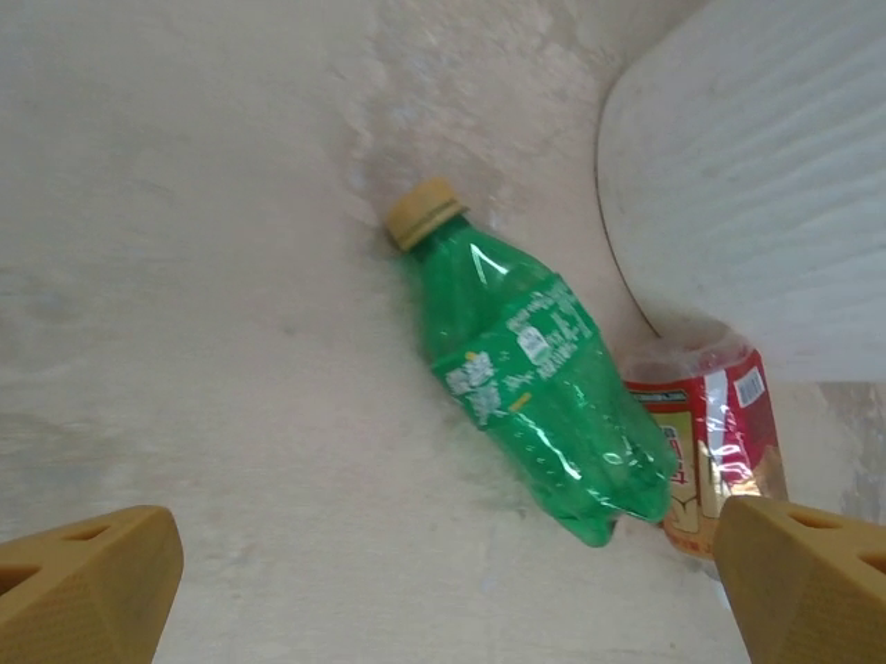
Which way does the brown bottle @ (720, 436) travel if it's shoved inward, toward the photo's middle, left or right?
Left.
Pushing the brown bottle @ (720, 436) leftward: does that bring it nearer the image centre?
Yes.
